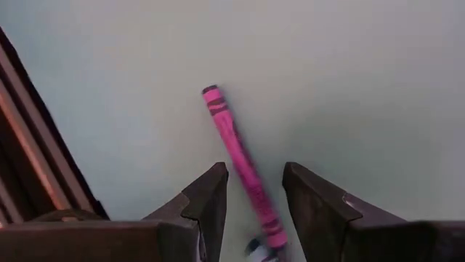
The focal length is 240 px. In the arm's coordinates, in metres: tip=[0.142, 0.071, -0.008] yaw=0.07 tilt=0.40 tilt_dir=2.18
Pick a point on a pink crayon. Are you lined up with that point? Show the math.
Pink crayon: pixel (240, 167)
Where the gripper would land: (256, 174)
Offset right in the picture ≈ -0.006 m
Offset up in the picture ≈ 0.003 m
Picture right, in the arm's axes = (cos(yaw), sin(yaw)) = (cos(0.07), sin(0.07)) = (0.998, 0.070)
Picture up, in the arm's axes = (-sin(yaw), cos(yaw)) = (-0.070, 0.998)
Move = offset right × picture right + offset up × picture up = -0.006 × (0.998, 0.070) + 0.003 × (-0.070, 0.998) = (-0.006, 0.003) m
Target = tip + move = (0.142, 0.071) + (-0.006, 0.003) = (0.136, 0.074) m
Length of the move = √((-0.006)² + 0.003²) = 0.007 m
Lined up (within 0.02 m)? 0.007 < 0.02, so yes
